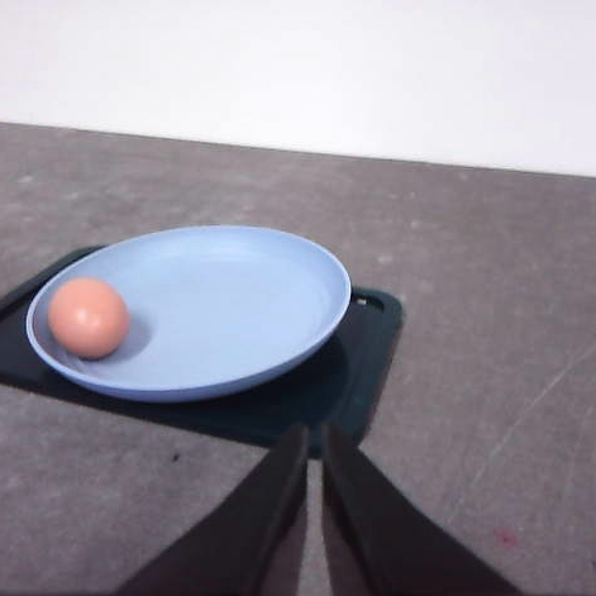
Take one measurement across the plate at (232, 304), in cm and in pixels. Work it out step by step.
True span ≈ 18.8 cm
Edge pixels: (28, 335), (349, 292)
Span in the image = √((349 - 28)² + (335 - 292)²) = 324 px
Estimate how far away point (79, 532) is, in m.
0.25
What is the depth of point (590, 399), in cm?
33.1
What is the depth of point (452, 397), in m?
0.33
